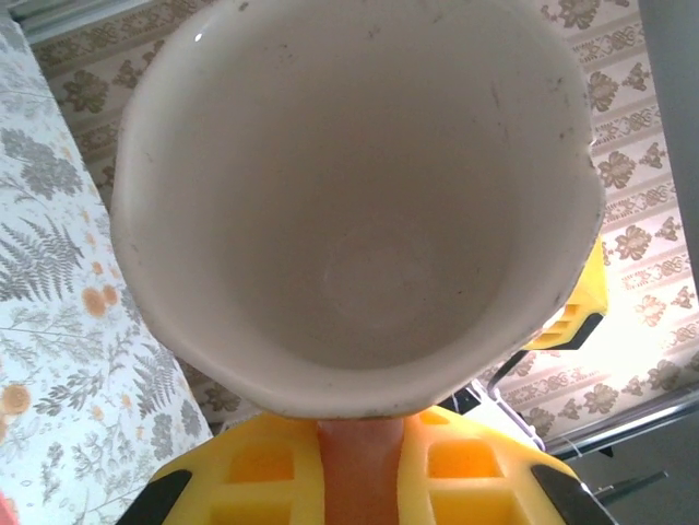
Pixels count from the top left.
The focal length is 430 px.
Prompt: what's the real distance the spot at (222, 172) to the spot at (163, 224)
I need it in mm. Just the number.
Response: 21

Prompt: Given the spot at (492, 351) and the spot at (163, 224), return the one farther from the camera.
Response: spot at (163, 224)

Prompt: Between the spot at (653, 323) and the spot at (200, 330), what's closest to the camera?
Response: spot at (200, 330)

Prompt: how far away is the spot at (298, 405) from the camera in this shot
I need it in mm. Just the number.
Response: 62

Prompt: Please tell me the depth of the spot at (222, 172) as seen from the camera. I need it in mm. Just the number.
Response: 96

